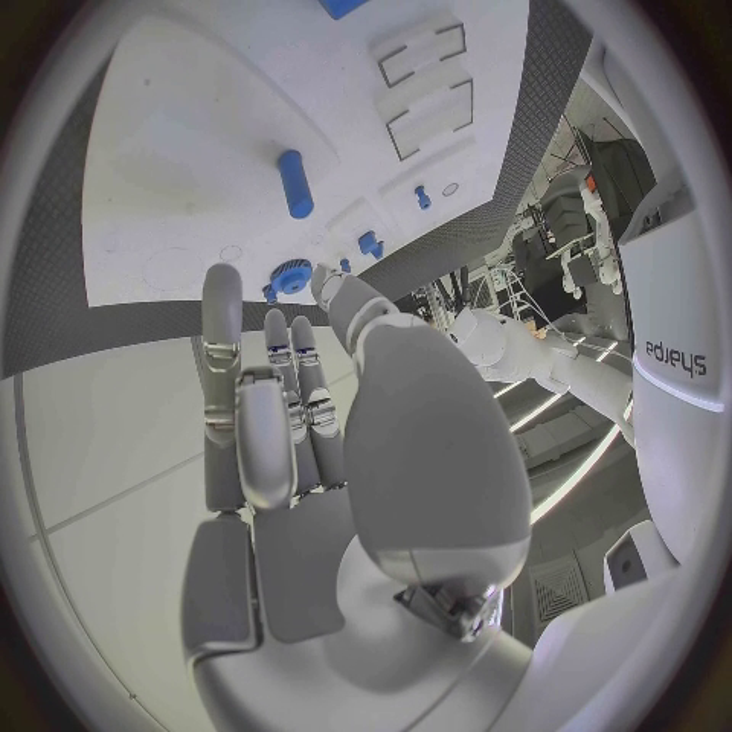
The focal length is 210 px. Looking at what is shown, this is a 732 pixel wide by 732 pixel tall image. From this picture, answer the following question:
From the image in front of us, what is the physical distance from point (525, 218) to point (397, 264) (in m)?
1.970

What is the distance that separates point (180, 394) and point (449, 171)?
116.0 centimetres

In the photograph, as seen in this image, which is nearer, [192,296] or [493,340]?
[192,296]

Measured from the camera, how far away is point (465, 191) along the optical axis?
0.729 ft

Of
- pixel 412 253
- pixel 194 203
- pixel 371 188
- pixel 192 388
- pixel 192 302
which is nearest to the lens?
pixel 194 203

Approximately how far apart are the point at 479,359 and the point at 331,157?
321mm

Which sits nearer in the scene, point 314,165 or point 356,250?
point 314,165

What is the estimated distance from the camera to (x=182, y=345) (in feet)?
2.624

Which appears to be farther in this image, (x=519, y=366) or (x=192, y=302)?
(x=519, y=366)

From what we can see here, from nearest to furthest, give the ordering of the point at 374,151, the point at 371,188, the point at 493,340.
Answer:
1. the point at 374,151
2. the point at 371,188
3. the point at 493,340

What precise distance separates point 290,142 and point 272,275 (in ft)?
0.551

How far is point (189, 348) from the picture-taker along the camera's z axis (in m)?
0.829

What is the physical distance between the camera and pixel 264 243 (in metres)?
0.194

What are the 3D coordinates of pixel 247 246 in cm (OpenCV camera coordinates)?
(-11.9, -10.1, 18.5)

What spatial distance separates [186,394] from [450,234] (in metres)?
1.156

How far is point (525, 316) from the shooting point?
2.631m

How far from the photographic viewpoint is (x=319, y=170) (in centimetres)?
13.8

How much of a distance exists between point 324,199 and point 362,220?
0.066 metres

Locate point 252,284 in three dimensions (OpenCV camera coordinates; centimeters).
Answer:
(-15.1, -9.0, 25.7)

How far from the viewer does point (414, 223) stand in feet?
0.887

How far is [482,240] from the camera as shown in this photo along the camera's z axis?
43.3 centimetres

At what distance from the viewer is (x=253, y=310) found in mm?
336

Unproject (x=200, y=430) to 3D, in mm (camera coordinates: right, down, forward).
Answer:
(-773, 257, 799)
